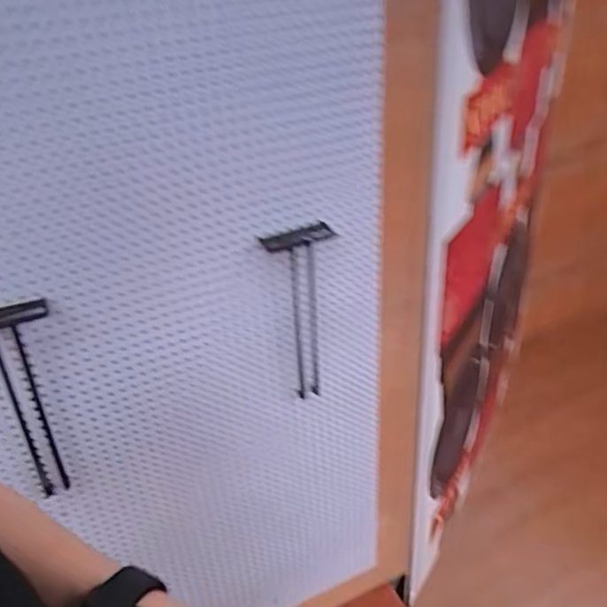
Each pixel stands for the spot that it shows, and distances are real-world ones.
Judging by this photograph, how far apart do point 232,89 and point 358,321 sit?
0.429 metres

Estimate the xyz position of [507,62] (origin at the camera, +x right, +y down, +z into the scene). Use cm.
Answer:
(39.2, -46.4, 113.4)

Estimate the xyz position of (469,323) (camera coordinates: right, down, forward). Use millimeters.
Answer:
(358, 43, 1273)

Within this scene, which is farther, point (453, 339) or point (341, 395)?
point (453, 339)

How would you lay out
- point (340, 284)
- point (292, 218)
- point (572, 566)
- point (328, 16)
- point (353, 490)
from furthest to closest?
point (572, 566) > point (353, 490) > point (340, 284) > point (292, 218) > point (328, 16)

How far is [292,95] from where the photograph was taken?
74.7 cm

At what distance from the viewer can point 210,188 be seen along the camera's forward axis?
753mm

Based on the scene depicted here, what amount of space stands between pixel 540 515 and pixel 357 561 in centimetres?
78.4

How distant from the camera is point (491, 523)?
67.80 inches

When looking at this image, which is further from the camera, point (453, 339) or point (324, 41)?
point (453, 339)

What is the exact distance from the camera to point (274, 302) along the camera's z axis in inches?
34.69

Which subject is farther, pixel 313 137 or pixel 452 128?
pixel 452 128

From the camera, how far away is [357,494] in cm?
122.7

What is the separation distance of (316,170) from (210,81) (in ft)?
0.643

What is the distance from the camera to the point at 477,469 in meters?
1.829

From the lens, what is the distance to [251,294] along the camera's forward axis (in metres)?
0.859

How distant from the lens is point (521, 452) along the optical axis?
6.618ft

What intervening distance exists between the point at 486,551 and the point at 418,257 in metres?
1.106

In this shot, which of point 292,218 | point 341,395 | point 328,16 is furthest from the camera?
point 341,395

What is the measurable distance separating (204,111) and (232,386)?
1.383 feet

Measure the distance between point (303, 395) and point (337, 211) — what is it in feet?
1.045

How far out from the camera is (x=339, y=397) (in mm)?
1028

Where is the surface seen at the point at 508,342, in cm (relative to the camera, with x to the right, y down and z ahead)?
(68.2, 13.1, 196.3)
